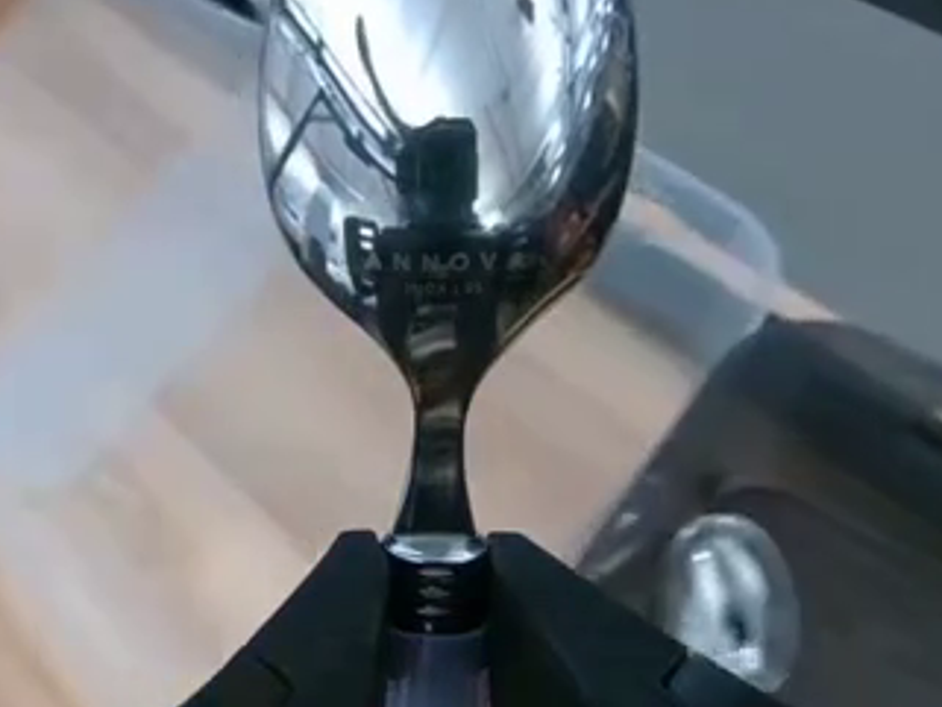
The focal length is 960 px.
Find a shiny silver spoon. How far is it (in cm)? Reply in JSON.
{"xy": [453, 57], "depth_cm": 9.6}
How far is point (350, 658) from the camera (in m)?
0.073
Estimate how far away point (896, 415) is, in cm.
25.0
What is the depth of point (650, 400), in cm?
30.8
